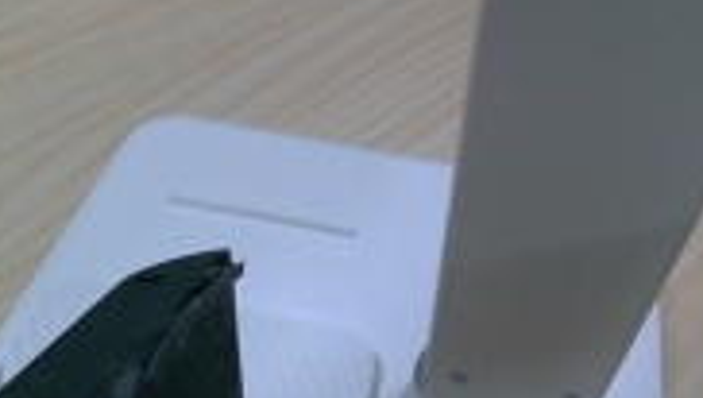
- Of the spot at pixel 585,214 and the spot at pixel 245,133, which has the smaller depth?
- The spot at pixel 585,214.
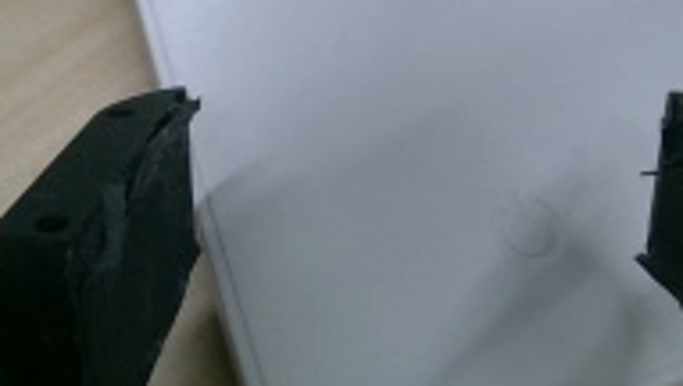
- Of the spot at pixel 387,30 and the spot at pixel 41,187, which has the smaller depth?
- The spot at pixel 41,187.
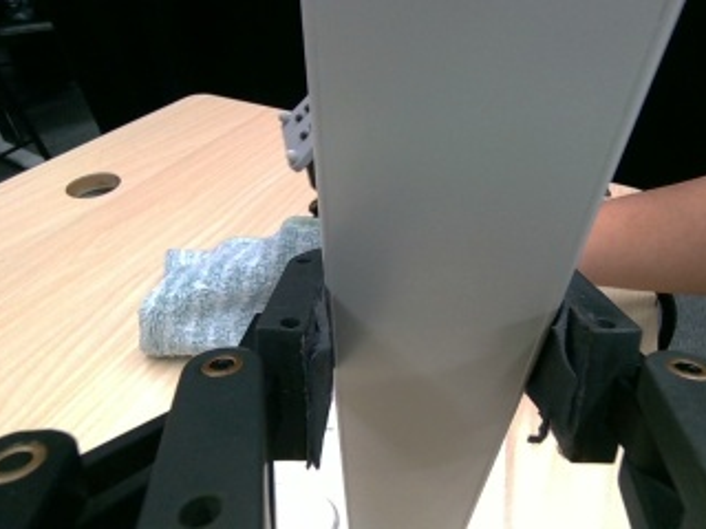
- Of the spot at pixel 389,272 and the spot at pixel 261,184, which has the smaller depth?
- The spot at pixel 389,272.
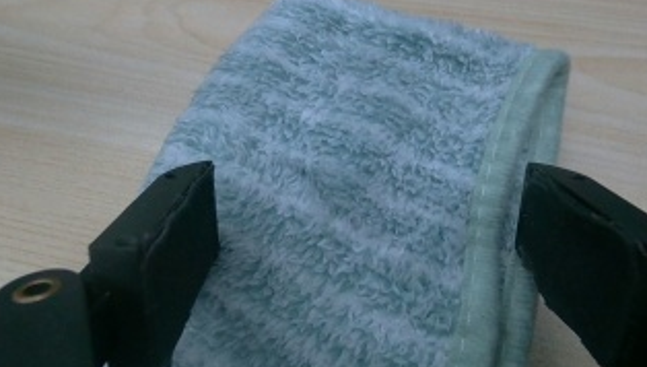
- Of the spot at pixel 369,304 and the spot at pixel 277,157, which has the smaller depth?
- The spot at pixel 369,304.
